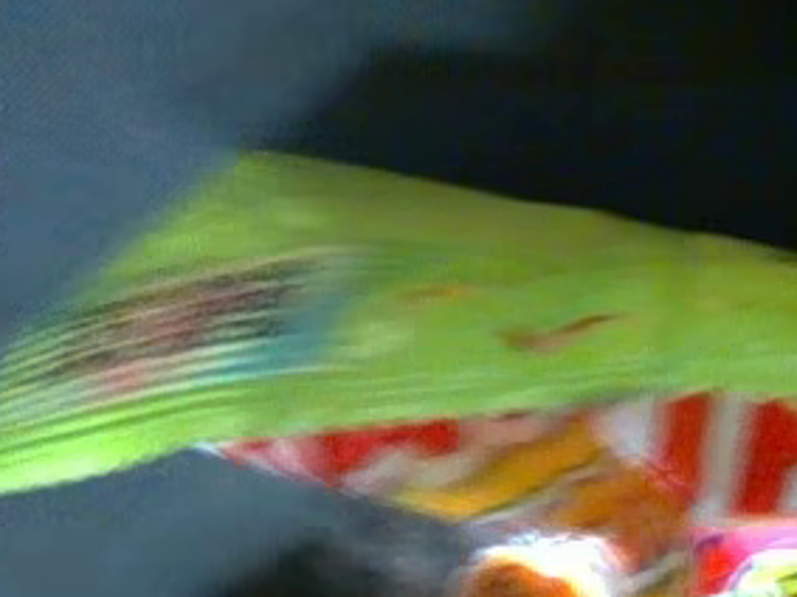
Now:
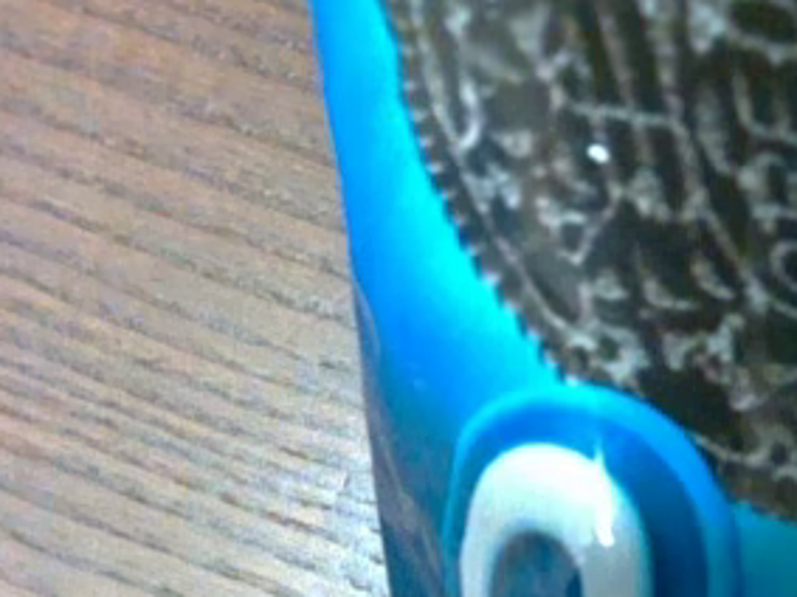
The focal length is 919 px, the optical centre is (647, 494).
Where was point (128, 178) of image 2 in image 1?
out of view
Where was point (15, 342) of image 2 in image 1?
out of view
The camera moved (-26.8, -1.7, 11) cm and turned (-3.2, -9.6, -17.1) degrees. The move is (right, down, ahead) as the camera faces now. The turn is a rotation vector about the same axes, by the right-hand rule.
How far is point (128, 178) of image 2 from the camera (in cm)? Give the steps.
In image 1: out of view, so can't triangulate
Estimated depth ≈ 8.9 cm
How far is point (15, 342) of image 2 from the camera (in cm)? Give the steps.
In image 1: out of view, so can't triangulate
Estimated depth ≈ 9.7 cm
